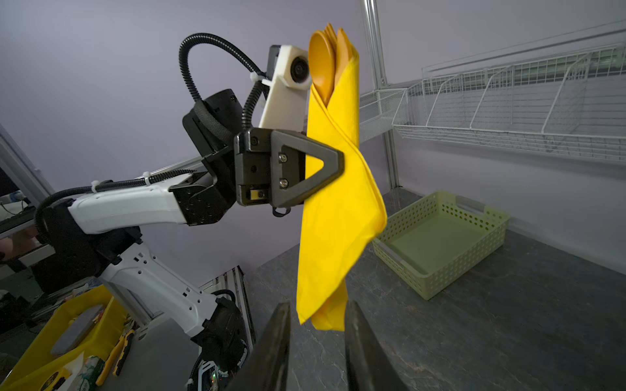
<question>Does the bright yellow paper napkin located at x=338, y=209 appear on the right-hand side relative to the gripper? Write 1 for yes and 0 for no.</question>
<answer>1</answer>
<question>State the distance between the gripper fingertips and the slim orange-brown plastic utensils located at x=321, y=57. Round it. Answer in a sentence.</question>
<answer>The Euclidean distance from the gripper fingertips to the slim orange-brown plastic utensils located at x=321, y=57 is 16 cm.</answer>
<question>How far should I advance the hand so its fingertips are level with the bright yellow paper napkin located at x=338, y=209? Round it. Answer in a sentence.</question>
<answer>The approach-axis offset between the TCP and the bright yellow paper napkin located at x=338, y=209 is 7 cm.</answer>
